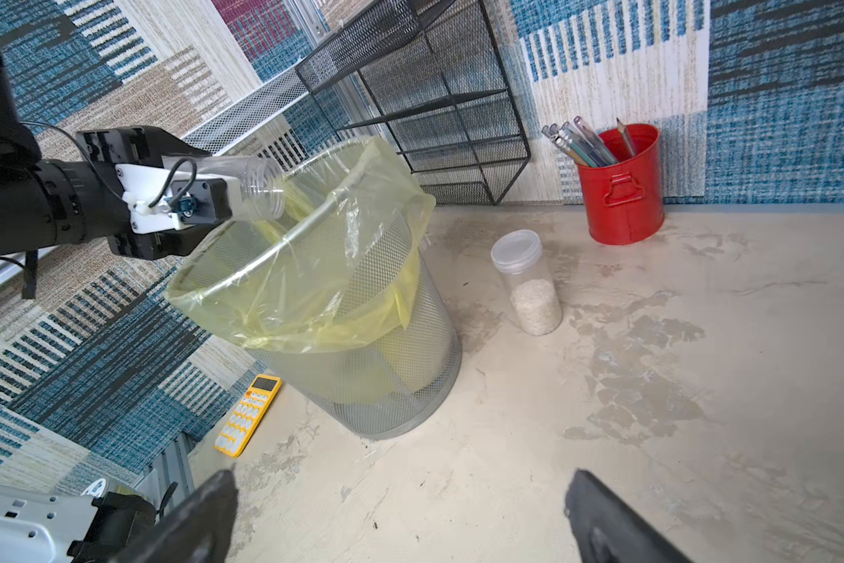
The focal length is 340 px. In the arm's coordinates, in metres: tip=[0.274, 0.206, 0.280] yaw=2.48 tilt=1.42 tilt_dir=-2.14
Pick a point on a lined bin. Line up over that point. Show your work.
Lined bin: pixel (381, 276)
Where the gripper would land: below the image
Gap right in the image ≈ -0.058 m
Gap up in the image ≈ 0.221 m
Image right, in the arm's axes = (cos(yaw), sin(yaw)) = (cos(2.48), sin(2.48)) = (-0.789, 0.614)
Image up, in the arm's axes = (-sin(yaw), cos(yaw)) = (-0.614, -0.789)
Move = gap right × image right + gap up × image up = -0.058 × (-0.789, 0.614) + 0.221 × (-0.614, -0.789) = (-0.090, -0.210) m
Target = tip + move = (0.274, 0.206) + (-0.090, -0.210) = (0.184, -0.004) m
Length of the move = √((-0.090)² + (-0.210)²) = 0.228 m
Lined up already (within 0.02 m)? 0.228 ≥ 0.02, so no
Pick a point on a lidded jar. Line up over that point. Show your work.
Lidded jar: pixel (519, 250)
Where the gripper would land: below the image
Gap right in the image ≈ 0.068 m
Gap up in the image ≈ 0.291 m
Image right, in the arm's axes = (cos(yaw), sin(yaw)) = (cos(2.48), sin(2.48)) = (-0.789, 0.614)
Image up, in the arm's axes = (-sin(yaw), cos(yaw)) = (-0.614, -0.789)
Move = gap right × image right + gap up × image up = 0.068 × (-0.789, 0.614) + 0.291 × (-0.614, -0.789) = (-0.232, -0.188) m
Target = tip + move = (0.274, 0.206) + (-0.232, -0.188) = (0.042, 0.018) m
Length of the move = √((-0.232)² + (-0.188)²) = 0.299 m
Lined up already (within 0.02 m)? 0.299 ≥ 0.02, so no
